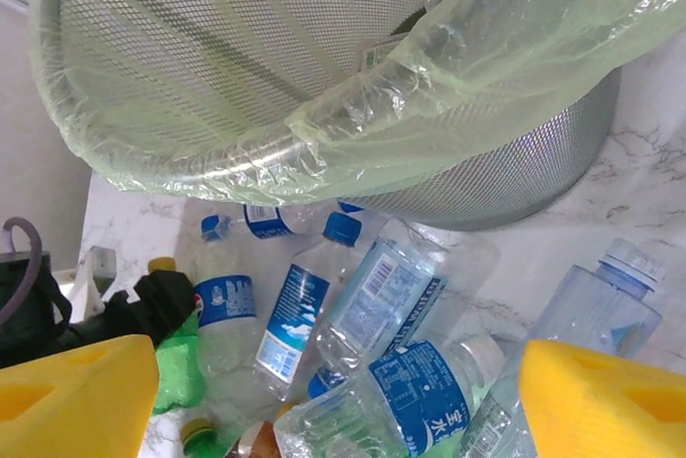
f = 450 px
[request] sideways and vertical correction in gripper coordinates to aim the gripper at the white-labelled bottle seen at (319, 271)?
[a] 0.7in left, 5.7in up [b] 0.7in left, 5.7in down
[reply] [b]
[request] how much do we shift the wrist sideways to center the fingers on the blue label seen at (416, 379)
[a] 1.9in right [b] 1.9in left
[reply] [a]
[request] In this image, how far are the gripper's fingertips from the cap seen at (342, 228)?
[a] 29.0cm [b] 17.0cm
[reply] [a]
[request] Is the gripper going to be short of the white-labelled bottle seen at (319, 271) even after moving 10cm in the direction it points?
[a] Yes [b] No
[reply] [a]
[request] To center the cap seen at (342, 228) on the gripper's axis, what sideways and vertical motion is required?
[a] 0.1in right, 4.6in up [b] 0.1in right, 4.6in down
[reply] [b]
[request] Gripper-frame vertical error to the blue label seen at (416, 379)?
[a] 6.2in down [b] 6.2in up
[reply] [a]
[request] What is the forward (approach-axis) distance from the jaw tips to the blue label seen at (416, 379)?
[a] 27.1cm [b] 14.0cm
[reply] [b]
